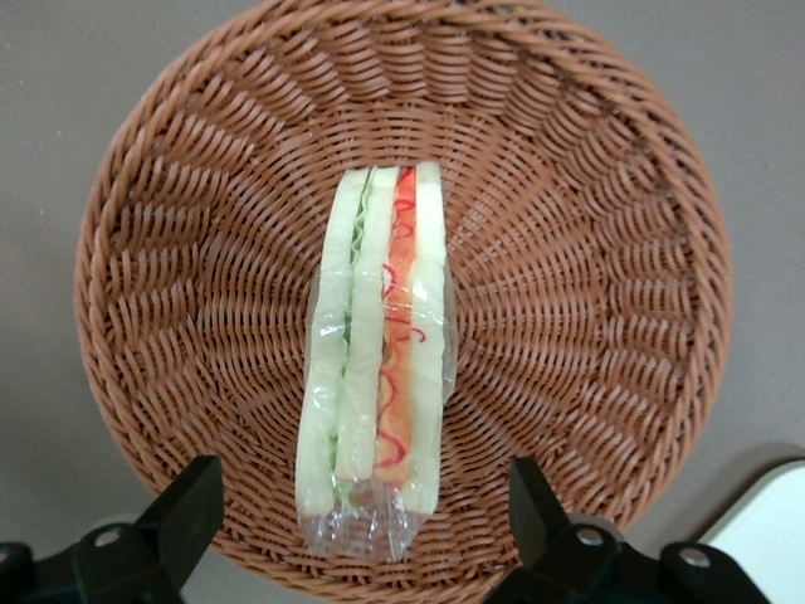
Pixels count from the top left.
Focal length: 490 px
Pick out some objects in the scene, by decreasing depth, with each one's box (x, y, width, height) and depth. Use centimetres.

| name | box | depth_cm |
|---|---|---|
| white plastic object | [701, 461, 104, 143] | 29.6 |
| brown wicker basket | [75, 0, 656, 603] | 24.8 |
| wrapped sandwich | [296, 162, 159, 398] | 17.1 |

